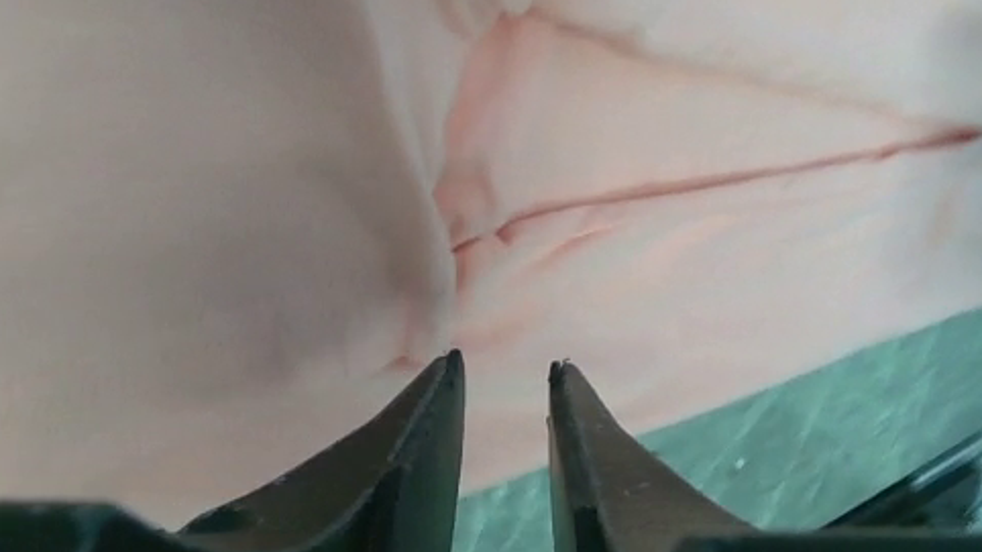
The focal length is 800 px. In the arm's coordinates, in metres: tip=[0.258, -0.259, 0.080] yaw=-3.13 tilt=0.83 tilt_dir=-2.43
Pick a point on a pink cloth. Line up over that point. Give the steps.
Pink cloth: pixel (292, 92)
Where the gripper would land: (346, 276)
Offset right in the picture ≈ -0.009 m
Offset up in the picture ≈ 0.046 m
Picture right, in the arm's axes = (cos(yaw), sin(yaw)) = (cos(-3.13), sin(-3.13)) = (-1.000, -0.012)
Picture up, in the arm's axes = (-sin(yaw), cos(yaw)) = (0.012, -1.000)
Move = offset right × picture right + offset up × picture up = -0.009 × (-1.000, -0.012) + 0.046 × (0.012, -1.000) = (0.010, -0.046) m
Target = tip + move = (0.258, -0.259) + (0.010, -0.046) = (0.268, -0.305) m
Distance to move = √(0.010² + (-0.046)²) = 0.047 m
Already lined up (within 0.02 m)? 0.047 ≥ 0.02, so no
